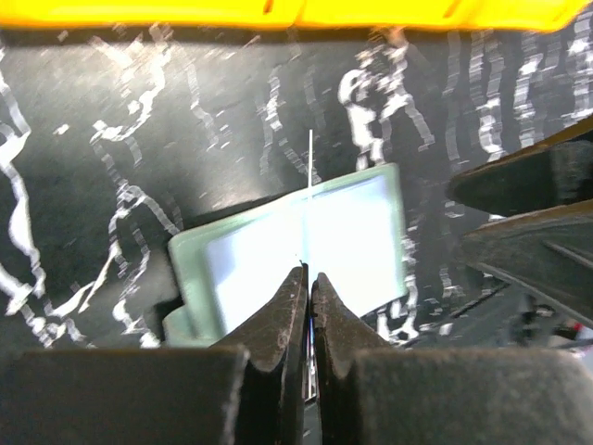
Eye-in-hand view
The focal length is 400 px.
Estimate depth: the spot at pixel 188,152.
approximately 21.1 cm
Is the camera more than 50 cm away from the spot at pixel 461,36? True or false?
false
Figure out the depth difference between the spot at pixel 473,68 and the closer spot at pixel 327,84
approximately 6.1 cm
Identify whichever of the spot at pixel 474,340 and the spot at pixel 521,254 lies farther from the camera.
the spot at pixel 474,340
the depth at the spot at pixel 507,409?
approximately 3.0 cm
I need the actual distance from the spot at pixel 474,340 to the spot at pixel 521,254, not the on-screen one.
approximately 25.3 cm
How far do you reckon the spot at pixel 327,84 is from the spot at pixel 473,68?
approximately 13.8 cm
